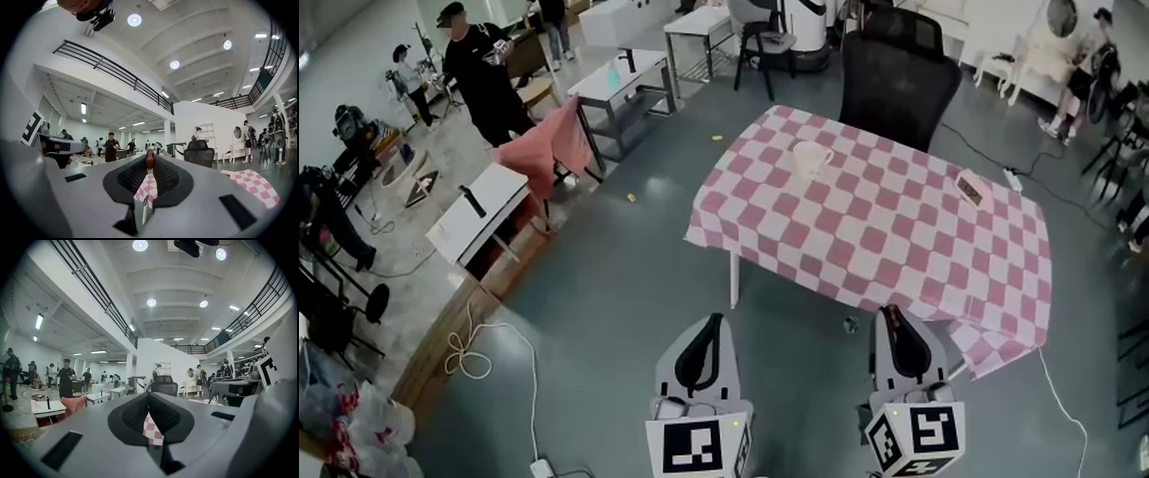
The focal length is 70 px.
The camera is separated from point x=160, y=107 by 3.45 m.
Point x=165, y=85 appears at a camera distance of 5.03 m.
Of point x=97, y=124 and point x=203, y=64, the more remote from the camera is point x=97, y=124.
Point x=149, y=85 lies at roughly 3.81 m from the camera.
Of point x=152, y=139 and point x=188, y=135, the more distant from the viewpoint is point x=152, y=139.
